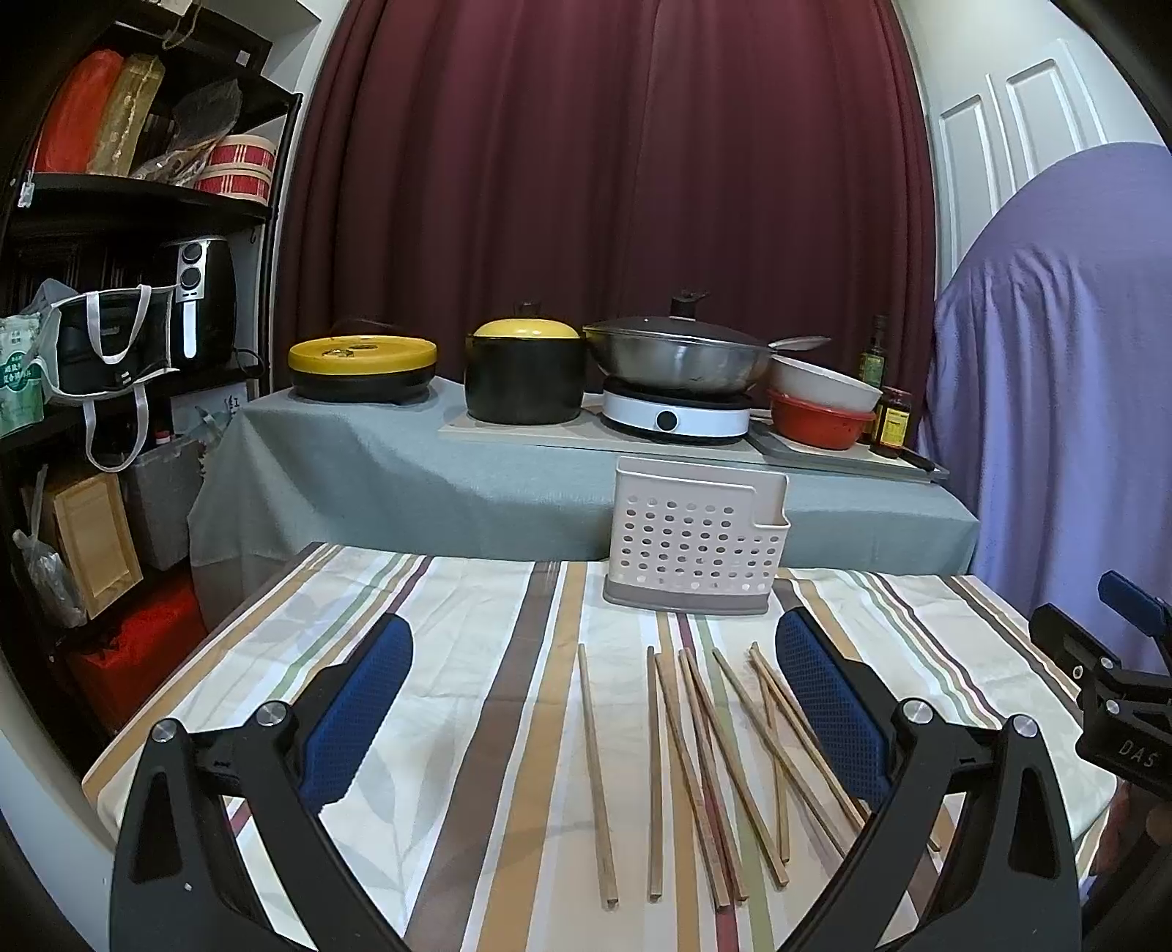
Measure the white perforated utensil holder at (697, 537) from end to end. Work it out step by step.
Actual span ≈ 16.0 cm
Edge pixels: (691, 612), (706, 465)
Span in the image = √((706 - 691)² + (612 - 465)²) = 148 px
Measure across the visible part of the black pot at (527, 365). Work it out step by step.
Actual span ≈ 20.3 cm
Edge pixels: (466, 369), (584, 372)
Span in the image = √((584 - 466)² + (372 - 369)²) = 118 px
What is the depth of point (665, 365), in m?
0.620
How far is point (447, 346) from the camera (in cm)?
105.3
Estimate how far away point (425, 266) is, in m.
0.966
